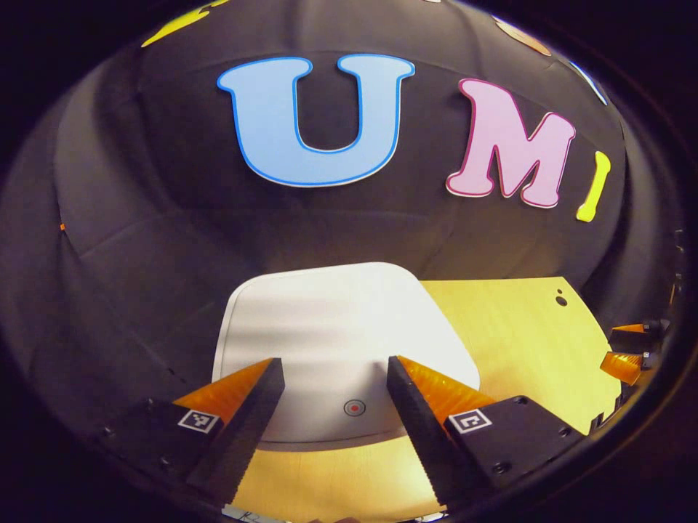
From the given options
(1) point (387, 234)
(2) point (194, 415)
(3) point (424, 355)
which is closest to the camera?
(2) point (194, 415)

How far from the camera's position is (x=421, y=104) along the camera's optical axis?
302mm

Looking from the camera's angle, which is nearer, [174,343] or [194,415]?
[194,415]

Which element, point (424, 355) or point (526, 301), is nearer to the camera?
point (424, 355)

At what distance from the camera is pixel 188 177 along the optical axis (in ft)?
1.223

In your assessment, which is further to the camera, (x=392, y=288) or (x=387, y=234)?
(x=387, y=234)

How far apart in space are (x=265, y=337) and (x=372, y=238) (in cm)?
38.8

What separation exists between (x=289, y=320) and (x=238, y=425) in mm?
151

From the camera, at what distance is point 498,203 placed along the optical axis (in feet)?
1.470

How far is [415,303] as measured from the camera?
0.228m

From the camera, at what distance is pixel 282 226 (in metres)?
0.496

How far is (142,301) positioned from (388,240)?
2.341 ft

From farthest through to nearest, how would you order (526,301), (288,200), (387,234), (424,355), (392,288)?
(526,301) → (387,234) → (288,200) → (392,288) → (424,355)

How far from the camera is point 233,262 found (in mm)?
575

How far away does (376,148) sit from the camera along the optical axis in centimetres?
36.4

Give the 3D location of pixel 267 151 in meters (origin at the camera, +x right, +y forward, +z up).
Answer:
(-0.139, 0.350, 0.222)

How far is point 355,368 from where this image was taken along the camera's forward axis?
165mm

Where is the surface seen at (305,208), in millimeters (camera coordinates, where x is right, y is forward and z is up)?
(-88, 461, 125)

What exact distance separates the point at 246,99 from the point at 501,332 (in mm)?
822

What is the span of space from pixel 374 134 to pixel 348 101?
0.270 ft

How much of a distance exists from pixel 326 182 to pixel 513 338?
0.638m

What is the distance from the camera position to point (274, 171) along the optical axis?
1.249 ft

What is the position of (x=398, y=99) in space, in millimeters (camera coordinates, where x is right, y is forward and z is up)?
(87, 295, 311)
